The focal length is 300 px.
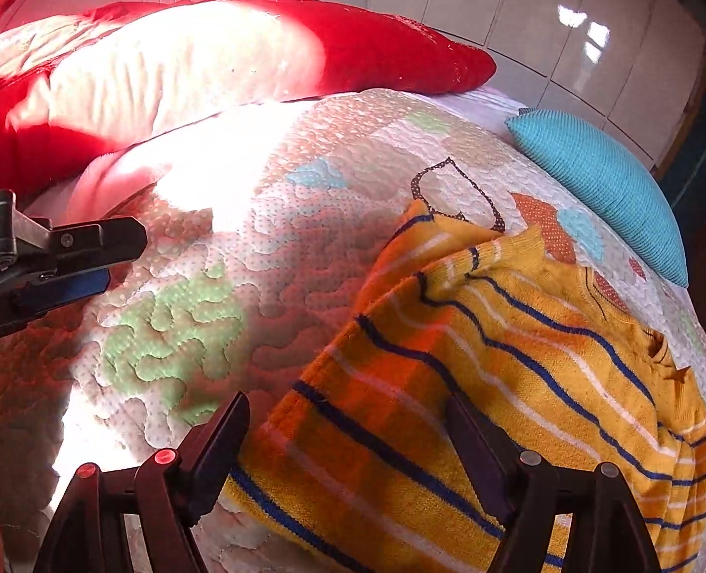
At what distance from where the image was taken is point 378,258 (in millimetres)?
190

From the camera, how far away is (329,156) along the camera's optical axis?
10.60 inches

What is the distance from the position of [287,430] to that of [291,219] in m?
0.15

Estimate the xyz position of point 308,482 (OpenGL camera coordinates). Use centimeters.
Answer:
(-1.5, -6.6, -8.7)

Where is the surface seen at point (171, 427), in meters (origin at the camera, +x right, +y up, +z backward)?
(-0.084, -0.063, -0.110)

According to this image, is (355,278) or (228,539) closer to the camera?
(228,539)

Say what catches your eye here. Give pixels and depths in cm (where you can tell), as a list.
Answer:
- blue pillow (598, 180)
- quilt (262, 269): 17.6 cm

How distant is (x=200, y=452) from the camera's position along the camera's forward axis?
0.07 meters

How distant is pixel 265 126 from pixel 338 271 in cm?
21.7

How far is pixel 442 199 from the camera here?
0.907 feet

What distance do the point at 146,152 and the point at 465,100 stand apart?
810mm

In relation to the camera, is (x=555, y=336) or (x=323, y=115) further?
(x=323, y=115)

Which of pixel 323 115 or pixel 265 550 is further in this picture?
pixel 323 115

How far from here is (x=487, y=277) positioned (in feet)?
0.58

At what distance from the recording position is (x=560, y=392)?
0.13m

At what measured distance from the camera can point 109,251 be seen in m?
0.09

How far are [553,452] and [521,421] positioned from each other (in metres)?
0.03

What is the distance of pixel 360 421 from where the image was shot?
10.4 centimetres
